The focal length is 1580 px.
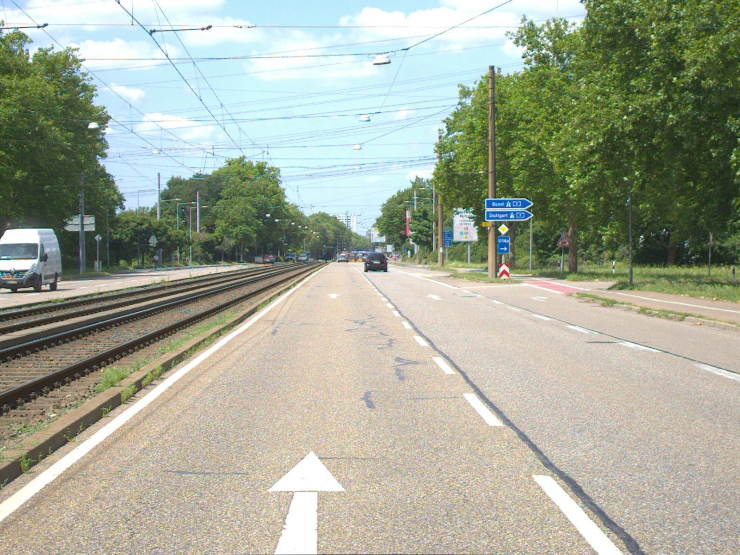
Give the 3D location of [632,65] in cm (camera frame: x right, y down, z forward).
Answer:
(966, -772, 5828)

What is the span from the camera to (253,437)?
12.9 meters

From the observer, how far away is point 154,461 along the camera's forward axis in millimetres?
11523

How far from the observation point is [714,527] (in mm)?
9068

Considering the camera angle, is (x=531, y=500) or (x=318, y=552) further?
(x=531, y=500)

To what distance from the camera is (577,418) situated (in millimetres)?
14948

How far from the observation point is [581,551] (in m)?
8.15

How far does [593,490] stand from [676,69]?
43671 millimetres

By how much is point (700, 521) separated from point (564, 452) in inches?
123

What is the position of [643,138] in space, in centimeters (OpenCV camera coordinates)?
(1053, -534, 6107)

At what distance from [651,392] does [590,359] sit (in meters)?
5.46

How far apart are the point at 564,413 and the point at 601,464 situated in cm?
375

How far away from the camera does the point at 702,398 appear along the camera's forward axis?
17.1 m

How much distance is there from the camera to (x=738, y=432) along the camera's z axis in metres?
13.9

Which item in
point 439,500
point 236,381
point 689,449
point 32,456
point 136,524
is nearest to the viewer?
point 136,524

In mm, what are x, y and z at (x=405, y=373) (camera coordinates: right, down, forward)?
(442, 1192, 19679)

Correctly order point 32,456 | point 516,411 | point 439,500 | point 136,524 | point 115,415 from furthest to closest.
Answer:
point 516,411 > point 115,415 > point 32,456 > point 439,500 > point 136,524

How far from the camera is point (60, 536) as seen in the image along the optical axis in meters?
8.50

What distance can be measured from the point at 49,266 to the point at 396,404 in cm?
5336

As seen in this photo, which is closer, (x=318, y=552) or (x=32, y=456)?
(x=318, y=552)

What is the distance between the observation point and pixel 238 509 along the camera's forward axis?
9505 mm

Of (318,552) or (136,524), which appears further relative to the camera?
(136,524)

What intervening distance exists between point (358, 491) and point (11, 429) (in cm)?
458
